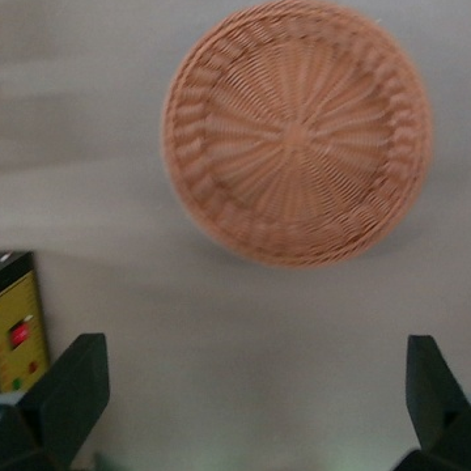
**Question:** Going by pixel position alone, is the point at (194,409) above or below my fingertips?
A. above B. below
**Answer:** B

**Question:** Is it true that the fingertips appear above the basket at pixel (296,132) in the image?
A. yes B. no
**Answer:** B

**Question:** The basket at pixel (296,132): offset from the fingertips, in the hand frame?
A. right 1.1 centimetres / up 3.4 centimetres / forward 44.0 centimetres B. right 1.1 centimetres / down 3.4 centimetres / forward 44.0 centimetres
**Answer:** A

